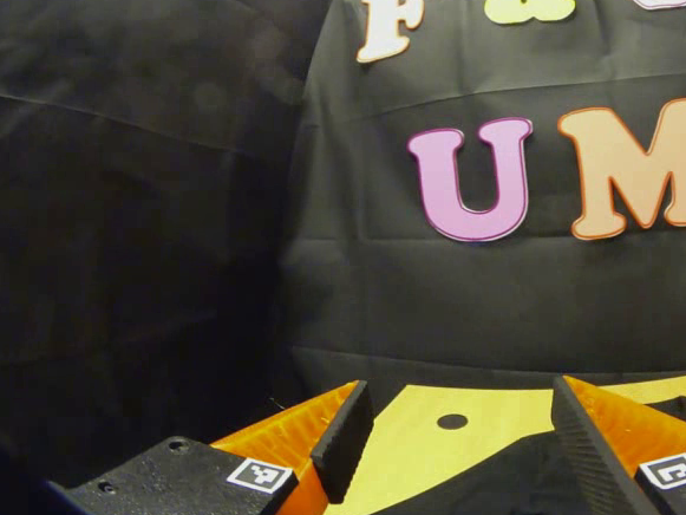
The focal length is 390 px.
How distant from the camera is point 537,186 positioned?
0.656m

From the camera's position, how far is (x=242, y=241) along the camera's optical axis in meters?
0.868

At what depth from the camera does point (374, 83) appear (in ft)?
3.004

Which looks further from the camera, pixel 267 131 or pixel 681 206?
pixel 267 131

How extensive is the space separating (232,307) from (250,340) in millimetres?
122

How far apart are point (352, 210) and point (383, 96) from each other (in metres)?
0.355

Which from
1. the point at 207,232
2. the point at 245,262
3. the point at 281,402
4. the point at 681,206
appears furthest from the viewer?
the point at 281,402

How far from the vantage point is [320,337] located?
101.0cm

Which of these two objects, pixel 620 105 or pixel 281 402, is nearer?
pixel 620 105

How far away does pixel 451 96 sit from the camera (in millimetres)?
768

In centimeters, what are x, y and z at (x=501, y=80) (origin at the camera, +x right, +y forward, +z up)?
(33.1, 68.3, 44.4)

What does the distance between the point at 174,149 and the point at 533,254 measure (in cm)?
74.2

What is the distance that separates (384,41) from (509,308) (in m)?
0.871

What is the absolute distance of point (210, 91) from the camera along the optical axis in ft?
2.253

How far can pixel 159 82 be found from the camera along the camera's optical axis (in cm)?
56.1

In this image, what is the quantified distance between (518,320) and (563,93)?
56.1 centimetres

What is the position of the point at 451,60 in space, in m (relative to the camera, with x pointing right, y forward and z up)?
(0.236, 0.760, 0.540)

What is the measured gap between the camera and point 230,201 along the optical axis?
0.810 meters

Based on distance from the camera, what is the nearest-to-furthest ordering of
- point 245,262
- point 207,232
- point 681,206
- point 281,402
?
1. point 681,206
2. point 207,232
3. point 245,262
4. point 281,402

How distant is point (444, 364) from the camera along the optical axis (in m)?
0.839

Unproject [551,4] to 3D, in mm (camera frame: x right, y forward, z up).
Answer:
(437, 571, 668)

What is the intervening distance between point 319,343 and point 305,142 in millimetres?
629

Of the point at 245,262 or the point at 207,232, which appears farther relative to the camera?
the point at 245,262
